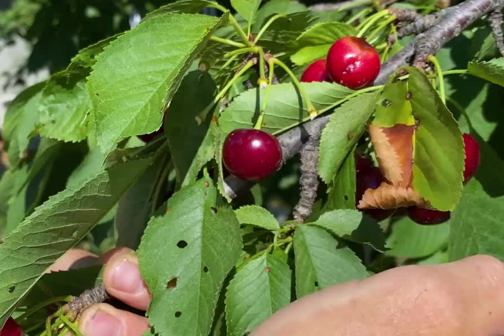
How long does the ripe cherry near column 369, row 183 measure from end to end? Around 25 millimetres long.
